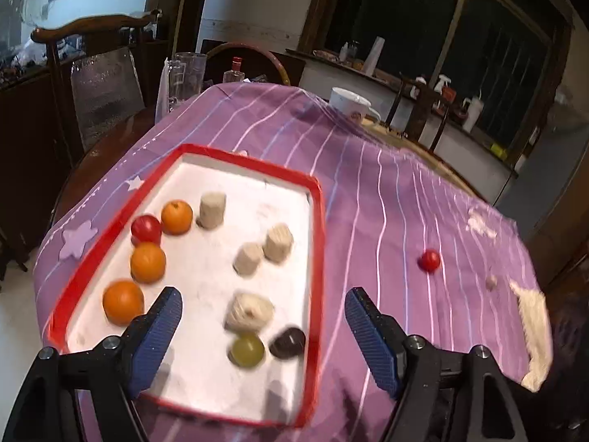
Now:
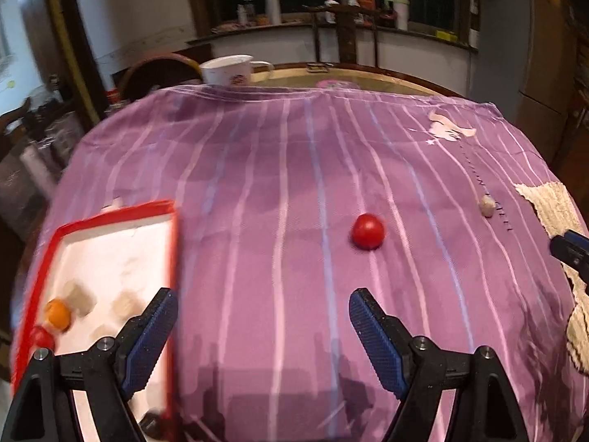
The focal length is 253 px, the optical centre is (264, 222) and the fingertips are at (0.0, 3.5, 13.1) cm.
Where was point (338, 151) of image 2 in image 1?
[414, 205]
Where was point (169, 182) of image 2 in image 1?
[300, 163]
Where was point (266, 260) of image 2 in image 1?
[369, 249]
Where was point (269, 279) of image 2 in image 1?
[371, 261]
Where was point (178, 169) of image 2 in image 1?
[307, 157]
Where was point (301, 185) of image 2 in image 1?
[391, 215]
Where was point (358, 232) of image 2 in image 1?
[426, 258]
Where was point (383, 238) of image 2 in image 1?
[436, 269]
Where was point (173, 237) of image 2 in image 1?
[320, 208]
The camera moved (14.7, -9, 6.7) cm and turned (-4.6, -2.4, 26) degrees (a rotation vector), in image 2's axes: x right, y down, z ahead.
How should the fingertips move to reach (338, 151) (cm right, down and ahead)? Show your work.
In image 1: (414, 205)
Lens distortion: too large to triangulate
Estimated depth ≈ 32.4 cm
Right of the camera ≈ 10.1 cm
Down from the camera ≈ -9.7 cm
From the fingertips = (right, down, depth) - fingertips = (10.1, -9.7, 32.4) - (0.0, 3.5, 13.1) = (10.1, -13.2, 19.3) cm
Between the fingers? no
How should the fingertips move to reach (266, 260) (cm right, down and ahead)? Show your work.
In image 1: (369, 249)
Lens distortion: too large to triangulate
Estimated depth ≈ 23.2 cm
Right of the camera = (x - centre x) · depth / focal length = (266 - 264) · 23.2 / 253 = 0.2 cm
Down from the camera = (y - centre y) · depth / focal length = (260 - 222) · 23.2 / 253 = 3.5 cm
From the fingertips = (right, down, depth) - fingertips = (0.2, 3.5, 23.2) - (0.0, 3.5, 13.1) = (0.2, 0.0, 10.1) cm
Between the fingers? no
